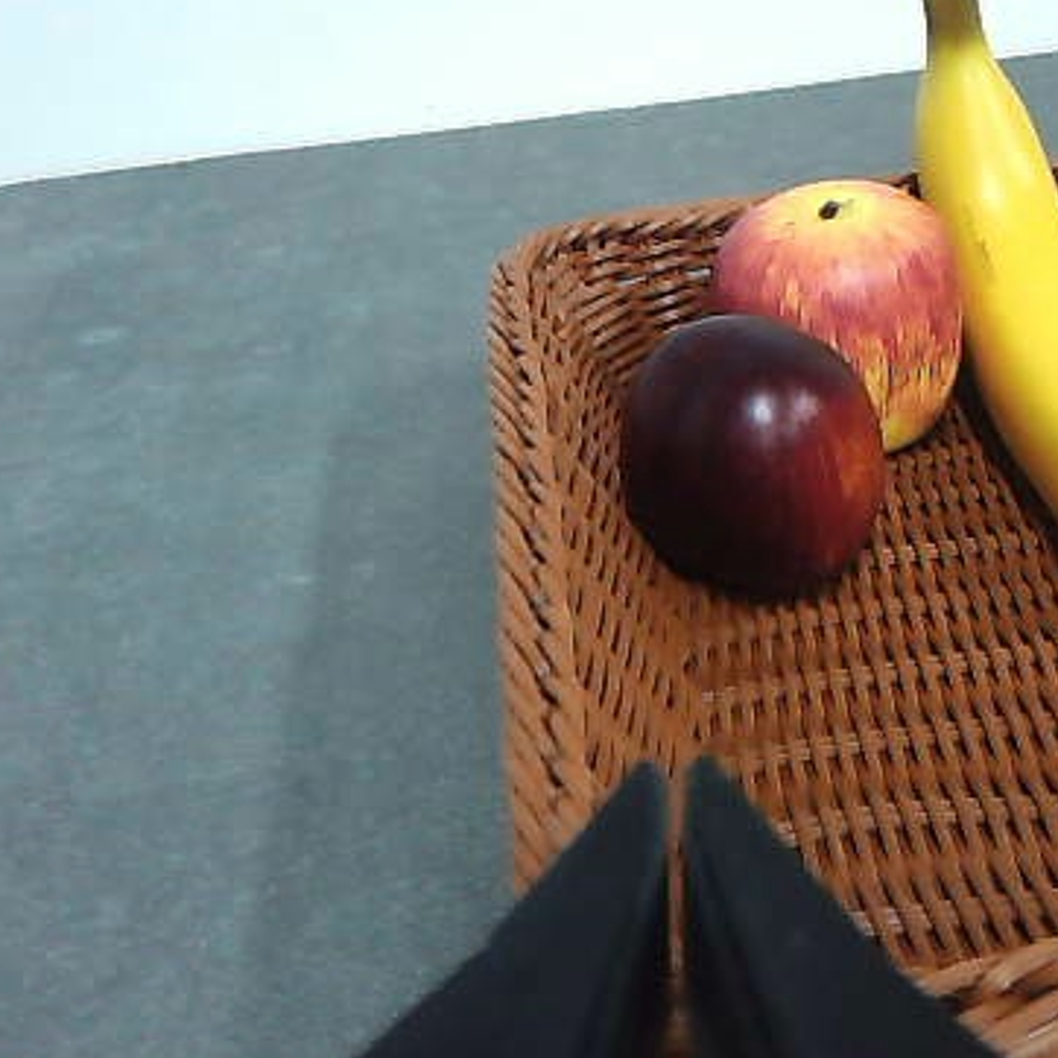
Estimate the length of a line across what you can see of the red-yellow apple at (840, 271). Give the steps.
Real span ≈ 7.0 cm
Opposite edges: (758, 202), (957, 370)
Span in the image = sqrt((957 - 758)^2 + (370 - 202)^2) = 260 px
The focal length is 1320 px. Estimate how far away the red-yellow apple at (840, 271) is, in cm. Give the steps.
Distance = focal length * real span / span in the image = 1320 * 7.0 / 260 = 35.5 cm
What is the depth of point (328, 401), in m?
0.450
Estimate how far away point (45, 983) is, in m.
0.256
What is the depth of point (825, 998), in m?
0.081
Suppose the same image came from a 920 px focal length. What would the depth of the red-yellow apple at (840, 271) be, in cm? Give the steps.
Distance = focal length * real span / span in the image = 920 * 7.0 / 260 = 24.8 cm
